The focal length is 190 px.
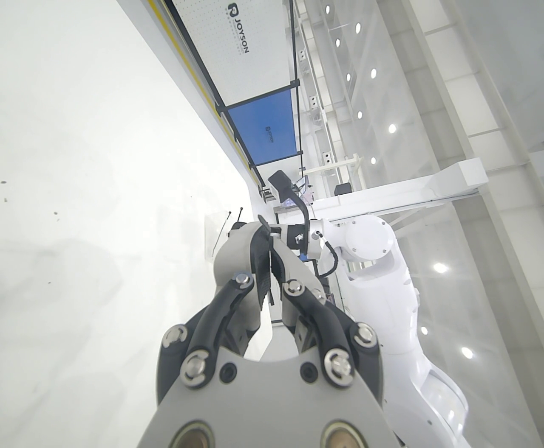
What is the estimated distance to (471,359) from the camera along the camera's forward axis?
2.81 meters

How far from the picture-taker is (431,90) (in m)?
2.98

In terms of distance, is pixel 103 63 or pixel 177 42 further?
pixel 177 42

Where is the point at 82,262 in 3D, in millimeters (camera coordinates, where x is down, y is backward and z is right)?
(28, -149, -144)

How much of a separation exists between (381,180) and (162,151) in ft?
15.37

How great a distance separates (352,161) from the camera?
14.374ft

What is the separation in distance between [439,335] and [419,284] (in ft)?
2.78

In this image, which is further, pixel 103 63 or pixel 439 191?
pixel 439 191

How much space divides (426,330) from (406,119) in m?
3.83

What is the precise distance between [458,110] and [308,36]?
4016 mm

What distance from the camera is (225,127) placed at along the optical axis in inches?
81.26

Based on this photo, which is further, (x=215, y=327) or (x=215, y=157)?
(x=215, y=157)

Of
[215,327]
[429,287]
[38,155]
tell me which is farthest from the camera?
[429,287]

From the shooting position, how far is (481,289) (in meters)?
2.60

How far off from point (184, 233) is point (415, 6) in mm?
4859

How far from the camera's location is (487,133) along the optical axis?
7.966ft

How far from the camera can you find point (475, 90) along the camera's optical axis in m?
2.53

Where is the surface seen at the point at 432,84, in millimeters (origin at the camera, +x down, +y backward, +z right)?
(-2232, -2965, 2614)

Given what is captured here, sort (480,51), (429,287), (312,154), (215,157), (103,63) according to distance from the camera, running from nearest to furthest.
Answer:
(103,63)
(215,157)
(480,51)
(429,287)
(312,154)

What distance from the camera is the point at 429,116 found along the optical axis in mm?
3054

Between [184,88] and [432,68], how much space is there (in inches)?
141.34

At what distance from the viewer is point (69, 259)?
0.14 meters

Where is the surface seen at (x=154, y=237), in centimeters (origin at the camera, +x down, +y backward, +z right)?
(1.3, -23.2, -13.5)
